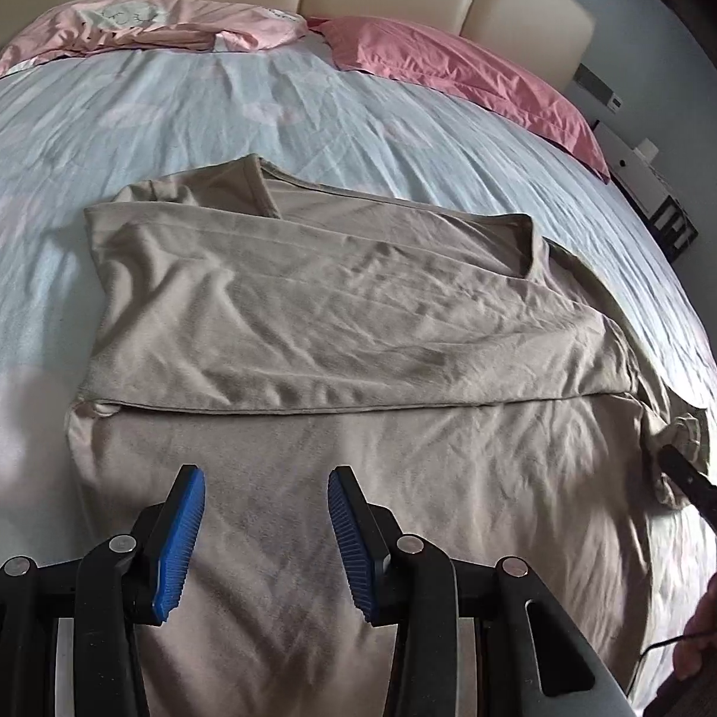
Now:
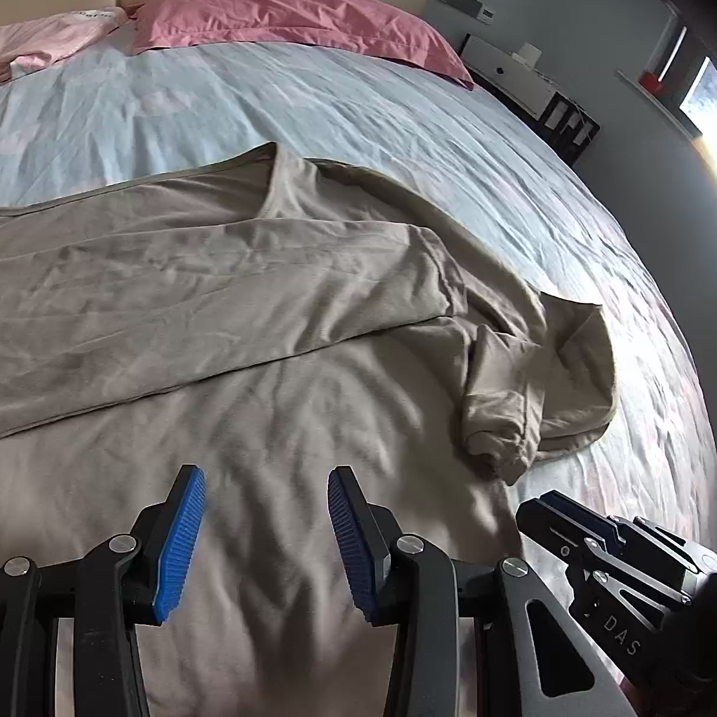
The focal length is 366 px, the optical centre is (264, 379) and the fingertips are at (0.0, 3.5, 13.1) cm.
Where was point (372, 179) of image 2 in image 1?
[583, 269]
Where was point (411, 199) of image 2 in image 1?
[604, 294]
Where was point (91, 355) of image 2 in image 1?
[451, 357]
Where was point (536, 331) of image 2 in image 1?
[663, 417]
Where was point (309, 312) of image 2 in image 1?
[567, 368]
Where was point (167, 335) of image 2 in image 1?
[502, 359]
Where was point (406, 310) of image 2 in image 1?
[614, 383]
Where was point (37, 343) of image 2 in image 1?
[377, 326]
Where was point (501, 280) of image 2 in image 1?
[647, 371]
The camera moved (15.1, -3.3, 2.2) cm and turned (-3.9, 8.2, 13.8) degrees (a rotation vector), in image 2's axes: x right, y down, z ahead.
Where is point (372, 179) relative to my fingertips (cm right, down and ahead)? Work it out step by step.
Same point in image 1: (583, 269)
Lens distortion: too large to triangulate
Estimated depth ≈ 24.5 cm
Right of the camera ≈ 8.4 cm
Down from the camera ≈ -15.6 cm
From the fingertips = (right, down, depth) - fingertips = (8.4, -15.6, 24.5) - (0.0, 3.5, 13.1) = (8.4, -19.1, 11.4) cm
Would the fingertips close on that exact spot? no
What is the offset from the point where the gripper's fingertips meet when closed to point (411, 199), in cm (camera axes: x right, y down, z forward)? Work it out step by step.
Same point in image 1: (604, 294)
Lens distortion: too large to triangulate
Estimated depth ≈ 24.3 cm
Right of the camera ≈ 11.4 cm
Down from the camera ≈ -14.0 cm
From the fingertips = (right, down, depth) - fingertips = (11.4, -14.0, 24.3) - (0.0, 3.5, 13.1) = (11.4, -17.5, 11.2) cm
Would the fingertips close on that exact spot? no
